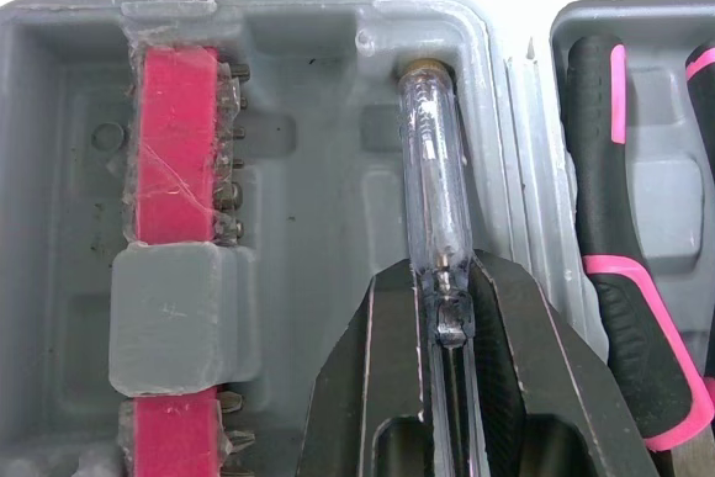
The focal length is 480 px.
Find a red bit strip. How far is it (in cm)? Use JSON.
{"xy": [179, 133], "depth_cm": 10.5}
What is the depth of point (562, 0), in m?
0.111
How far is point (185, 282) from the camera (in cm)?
9.8
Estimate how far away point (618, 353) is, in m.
0.103
